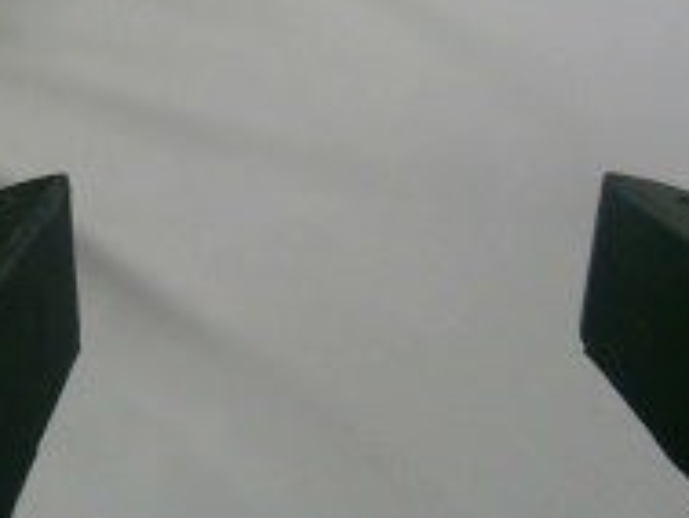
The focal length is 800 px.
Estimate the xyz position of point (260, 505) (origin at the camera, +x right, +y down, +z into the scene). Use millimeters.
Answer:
(-24, 67, 221)

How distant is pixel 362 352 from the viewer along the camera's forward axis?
245 millimetres

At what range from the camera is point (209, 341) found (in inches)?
9.91

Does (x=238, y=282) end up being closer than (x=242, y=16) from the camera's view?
Yes

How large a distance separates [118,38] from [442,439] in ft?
0.75

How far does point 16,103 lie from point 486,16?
20.3cm

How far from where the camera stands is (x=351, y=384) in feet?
0.78

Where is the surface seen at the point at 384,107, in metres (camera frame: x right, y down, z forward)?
(0.015, -0.058, 0.303)

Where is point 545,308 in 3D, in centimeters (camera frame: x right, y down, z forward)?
(5.9, 1.4, 24.8)

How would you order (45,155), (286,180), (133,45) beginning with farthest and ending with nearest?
(133,45), (45,155), (286,180)

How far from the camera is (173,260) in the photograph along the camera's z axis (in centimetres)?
27.1

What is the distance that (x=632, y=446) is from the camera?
0.728 feet

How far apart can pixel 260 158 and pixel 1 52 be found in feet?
0.49

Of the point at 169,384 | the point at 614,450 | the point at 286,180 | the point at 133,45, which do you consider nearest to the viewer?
the point at 614,450

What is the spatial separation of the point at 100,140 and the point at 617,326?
251 millimetres

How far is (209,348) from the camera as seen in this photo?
250 mm

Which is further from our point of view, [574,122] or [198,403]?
[574,122]

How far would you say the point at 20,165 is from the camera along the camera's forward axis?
12.01 inches

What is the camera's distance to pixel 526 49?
31.3 centimetres

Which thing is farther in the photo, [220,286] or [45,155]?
[45,155]

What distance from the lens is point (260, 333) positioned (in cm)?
25.2

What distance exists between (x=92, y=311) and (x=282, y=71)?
0.13 meters

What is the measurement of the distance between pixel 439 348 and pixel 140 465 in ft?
0.31
